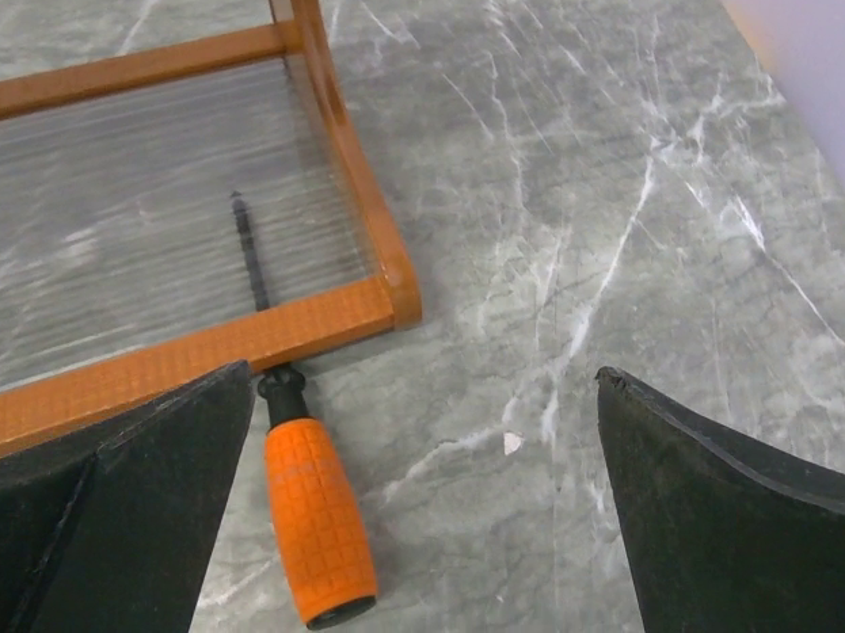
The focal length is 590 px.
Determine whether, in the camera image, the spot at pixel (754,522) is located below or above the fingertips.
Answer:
The spot at pixel (754,522) appears below the fingertips in the camera image.
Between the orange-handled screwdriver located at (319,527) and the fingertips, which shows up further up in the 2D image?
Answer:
The fingertips are further up in the 2D image.
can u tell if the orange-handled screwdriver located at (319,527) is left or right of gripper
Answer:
The orange-handled screwdriver located at (319,527)? left.
